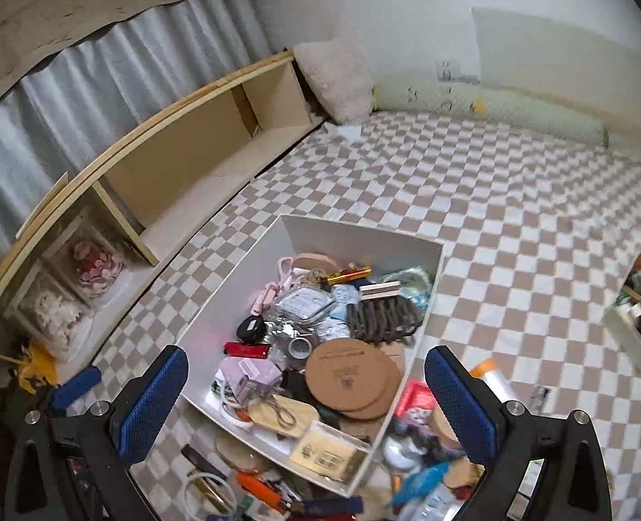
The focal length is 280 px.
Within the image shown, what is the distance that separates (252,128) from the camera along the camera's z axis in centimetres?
100.3

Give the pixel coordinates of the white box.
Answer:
[414,355]

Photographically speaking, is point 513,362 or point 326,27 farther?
point 326,27

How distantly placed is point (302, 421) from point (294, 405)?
0.02 metres

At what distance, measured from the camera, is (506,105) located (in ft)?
2.20

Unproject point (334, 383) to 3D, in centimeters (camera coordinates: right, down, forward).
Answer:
(1.7, 14.0, 29.9)

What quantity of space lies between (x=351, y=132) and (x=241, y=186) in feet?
1.24

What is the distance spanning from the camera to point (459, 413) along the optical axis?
78 millimetres

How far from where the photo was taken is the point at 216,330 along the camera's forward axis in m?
0.37

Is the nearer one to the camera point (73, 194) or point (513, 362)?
point (513, 362)

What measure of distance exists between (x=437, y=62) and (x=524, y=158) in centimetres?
52.2

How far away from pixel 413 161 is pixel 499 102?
45.3 centimetres

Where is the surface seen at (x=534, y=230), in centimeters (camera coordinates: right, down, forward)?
(40.7, -6.0, 41.6)

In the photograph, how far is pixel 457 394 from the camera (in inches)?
3.24

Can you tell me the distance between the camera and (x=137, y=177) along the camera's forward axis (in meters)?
0.68

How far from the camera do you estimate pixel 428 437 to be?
0.740ft

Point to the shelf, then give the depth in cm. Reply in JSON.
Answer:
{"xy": [196, 146], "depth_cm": 82.9}

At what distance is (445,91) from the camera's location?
773mm

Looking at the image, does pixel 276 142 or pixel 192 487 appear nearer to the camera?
pixel 192 487
